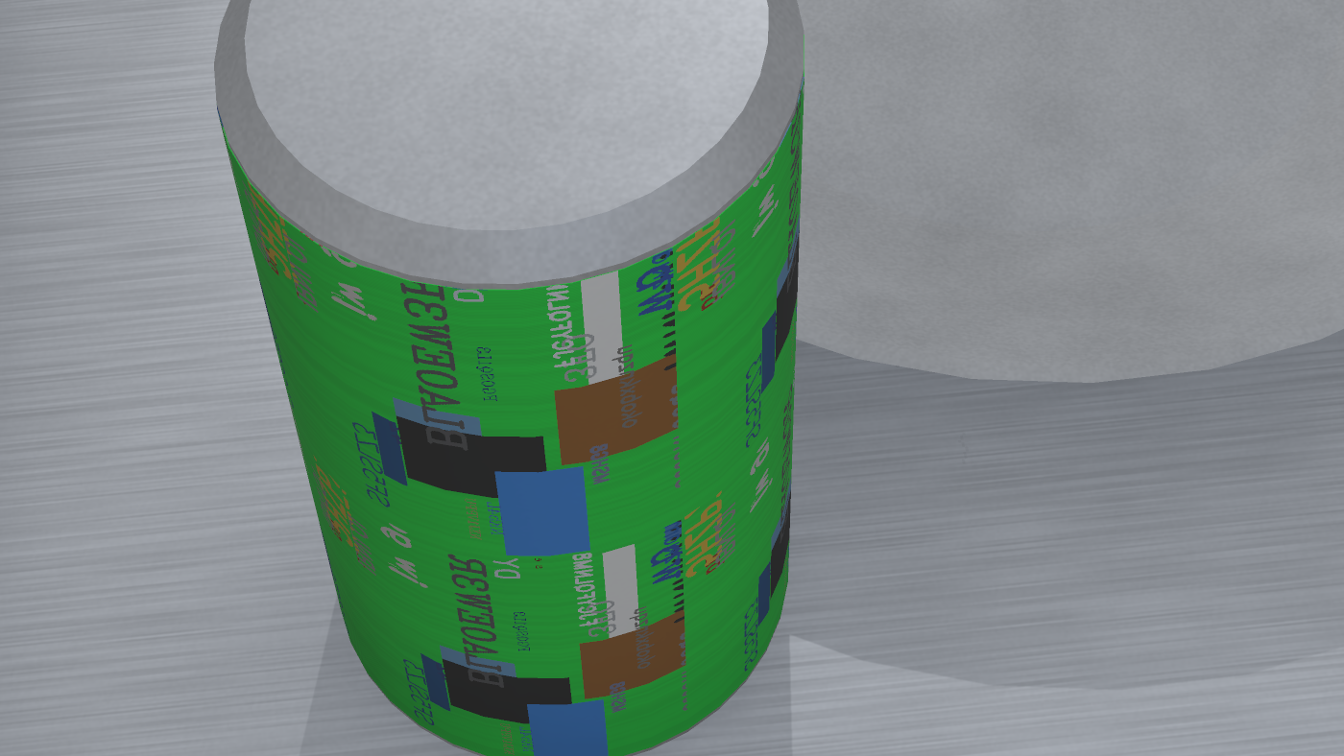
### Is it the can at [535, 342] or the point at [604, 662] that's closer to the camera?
The can at [535, 342]

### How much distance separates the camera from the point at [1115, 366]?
About 0.387 m

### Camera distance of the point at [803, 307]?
About 0.396 m

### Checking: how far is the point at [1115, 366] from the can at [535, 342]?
About 0.126 m

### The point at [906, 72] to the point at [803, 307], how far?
About 0.066 m

